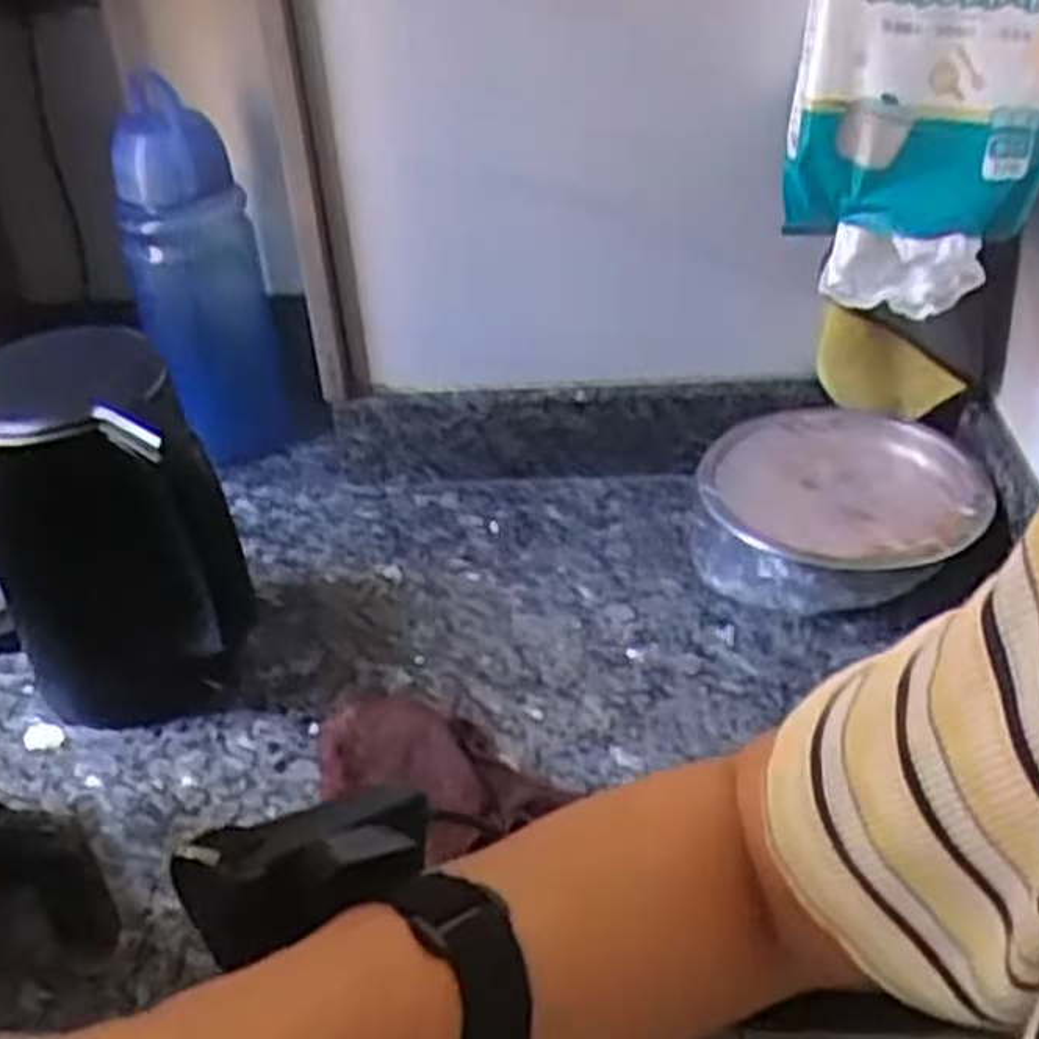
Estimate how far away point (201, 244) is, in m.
0.91
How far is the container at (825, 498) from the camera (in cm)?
83.5
